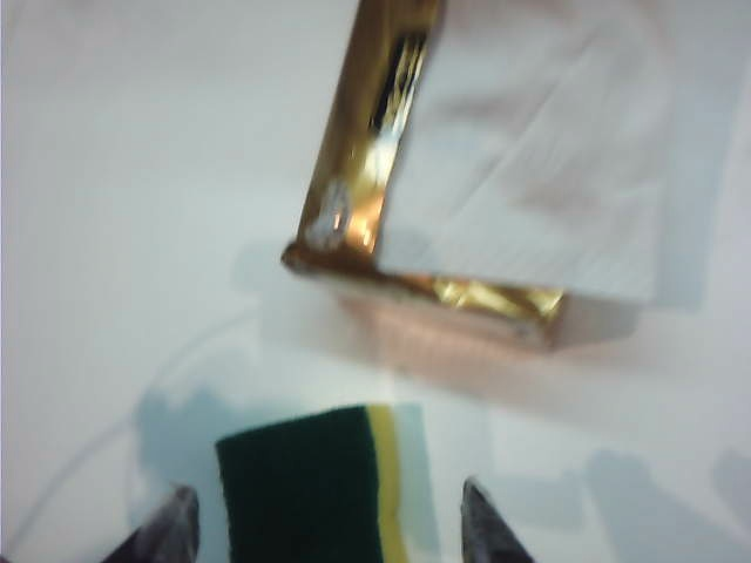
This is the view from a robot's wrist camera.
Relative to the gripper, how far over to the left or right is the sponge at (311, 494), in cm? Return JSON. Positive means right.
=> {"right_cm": -2.0}
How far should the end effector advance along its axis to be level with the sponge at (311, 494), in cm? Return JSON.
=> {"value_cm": 6.9}
